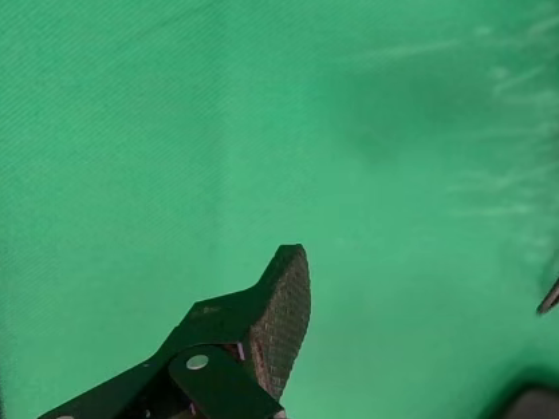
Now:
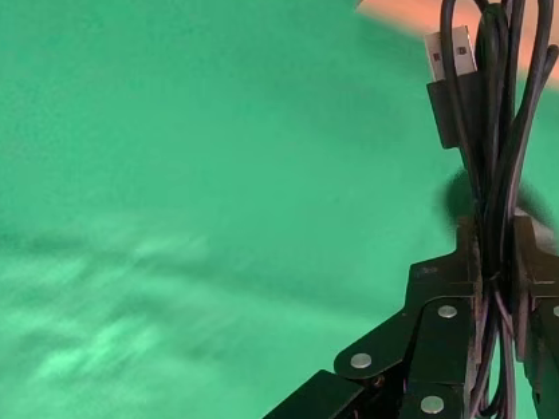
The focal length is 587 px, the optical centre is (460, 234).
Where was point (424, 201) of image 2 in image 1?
out of view
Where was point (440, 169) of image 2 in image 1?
out of view
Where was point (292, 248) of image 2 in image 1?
out of view
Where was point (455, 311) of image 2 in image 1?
on the gripper
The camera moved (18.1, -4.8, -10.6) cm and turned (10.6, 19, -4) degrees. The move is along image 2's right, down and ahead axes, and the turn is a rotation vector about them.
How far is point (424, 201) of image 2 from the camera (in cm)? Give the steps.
Same point in image 1: out of view, so can't triangulate
Depth ≈ 39.3 cm
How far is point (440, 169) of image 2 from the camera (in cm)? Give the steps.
Same point in image 1: out of view, so can't triangulate
Depth ≈ 39.4 cm
